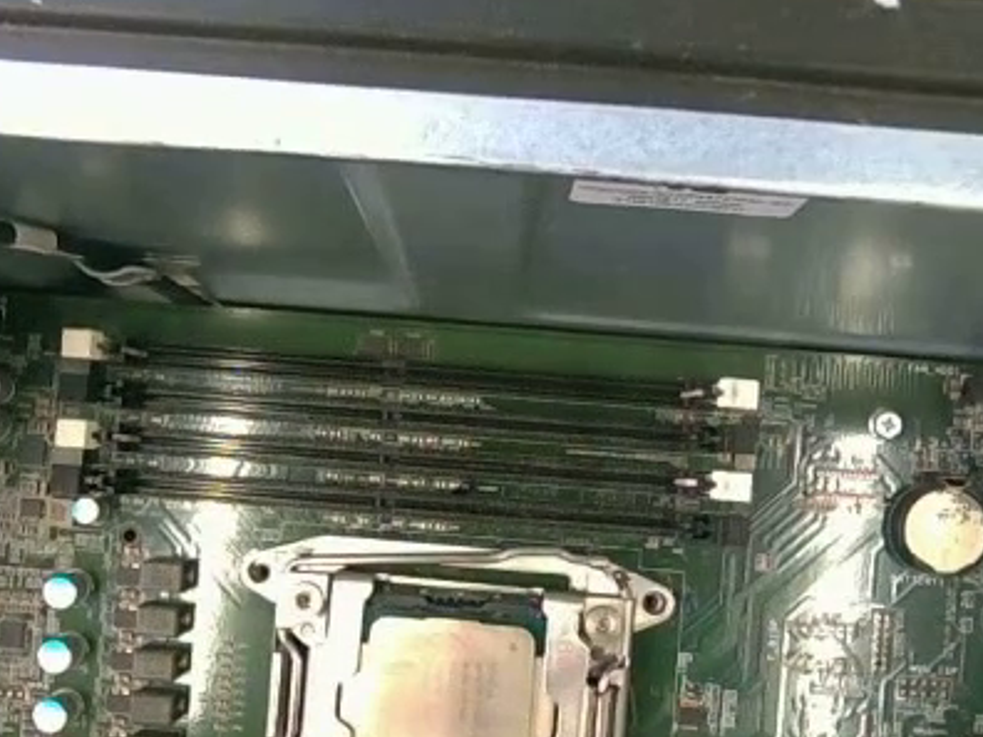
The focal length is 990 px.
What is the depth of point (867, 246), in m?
0.15
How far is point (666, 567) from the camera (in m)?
0.23
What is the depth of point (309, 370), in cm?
23.5
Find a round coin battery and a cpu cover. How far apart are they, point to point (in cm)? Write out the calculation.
Round coin battery: at (934, 524), depth ≈ 22.9 cm
Cpu cover: at (616, 696), depth ≈ 22.7 cm
Difference across the image ≈ 8.4 cm
Depth difference = 22.9 - 22.7 = 0.2 cm
Distance = √(difference across the image² + depth difference²) = √(8.4² + 0.2²) = 8.4 cm
